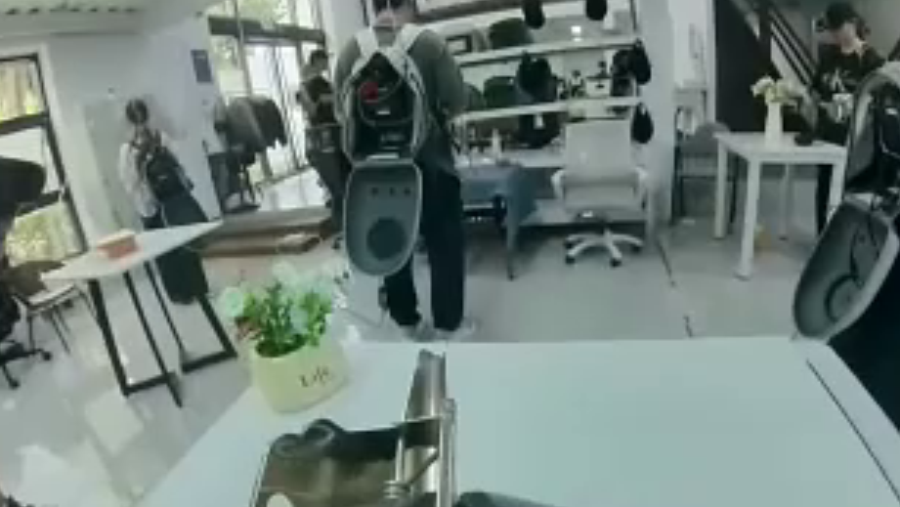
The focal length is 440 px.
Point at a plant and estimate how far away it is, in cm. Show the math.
Position in the image: (285, 312)
Edge pixels: (239, 332), (336, 283)
Apparent size = sqrt((336 - 239)^2 + (332 - 283)^2) = 109 px
True size: about 12.9 cm
Depth = focal length * true size / apparent size = 440 * 12.9 / 109 = 52.1 cm
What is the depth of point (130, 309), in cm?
314.6
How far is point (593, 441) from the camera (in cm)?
43.2
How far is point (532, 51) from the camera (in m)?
2.829
